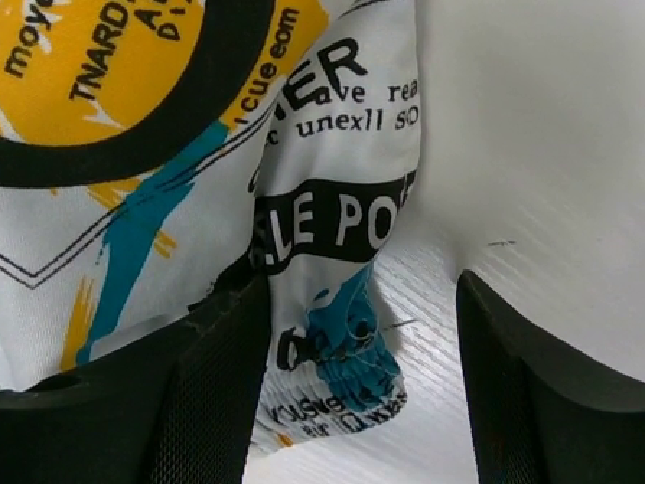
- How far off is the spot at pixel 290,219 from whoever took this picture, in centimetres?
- 12.5 cm
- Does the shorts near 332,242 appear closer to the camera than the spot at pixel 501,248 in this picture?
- yes
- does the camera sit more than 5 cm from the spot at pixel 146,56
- yes
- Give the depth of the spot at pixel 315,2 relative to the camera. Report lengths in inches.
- 3.8 in
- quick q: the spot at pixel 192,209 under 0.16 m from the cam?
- yes
